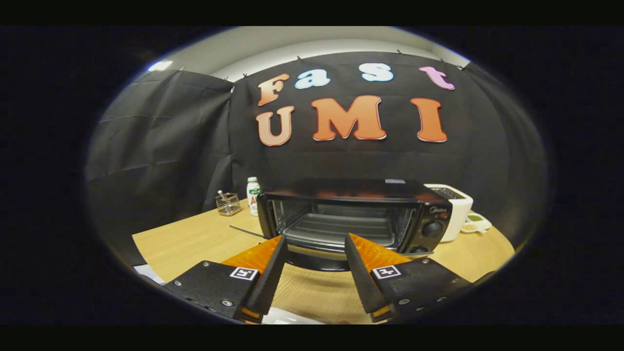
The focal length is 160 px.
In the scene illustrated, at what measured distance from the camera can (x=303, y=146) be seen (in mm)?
860

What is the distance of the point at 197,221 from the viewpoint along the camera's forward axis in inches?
20.08

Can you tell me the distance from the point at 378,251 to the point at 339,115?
2.554 feet

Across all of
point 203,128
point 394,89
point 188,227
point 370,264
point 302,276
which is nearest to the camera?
point 370,264

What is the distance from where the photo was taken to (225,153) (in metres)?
1.060

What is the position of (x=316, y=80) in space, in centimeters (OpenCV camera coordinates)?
(0.0, -65.4, 73.8)

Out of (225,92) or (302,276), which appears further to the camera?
(225,92)

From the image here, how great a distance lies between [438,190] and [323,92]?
2.564 ft

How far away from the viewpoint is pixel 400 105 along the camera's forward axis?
61.9 centimetres

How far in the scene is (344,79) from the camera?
2.245ft

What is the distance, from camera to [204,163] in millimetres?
913

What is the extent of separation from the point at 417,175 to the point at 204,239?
3.111 feet

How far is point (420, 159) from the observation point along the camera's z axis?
2.110 feet

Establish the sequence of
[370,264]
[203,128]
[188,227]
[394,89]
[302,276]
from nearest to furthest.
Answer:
[370,264] → [302,276] → [188,227] → [394,89] → [203,128]

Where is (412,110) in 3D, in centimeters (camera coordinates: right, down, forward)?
(47.7, -38.7, 60.3)

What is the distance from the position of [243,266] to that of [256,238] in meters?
0.403

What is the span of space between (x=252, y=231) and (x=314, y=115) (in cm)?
71.4

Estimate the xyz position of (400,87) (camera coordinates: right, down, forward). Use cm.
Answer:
(43.9, -54.6, 58.7)

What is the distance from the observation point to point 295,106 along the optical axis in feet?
2.692

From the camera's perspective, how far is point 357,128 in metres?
0.730

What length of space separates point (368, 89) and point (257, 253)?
871 mm

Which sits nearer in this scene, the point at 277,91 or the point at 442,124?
the point at 442,124

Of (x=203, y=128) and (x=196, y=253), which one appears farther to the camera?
(x=203, y=128)
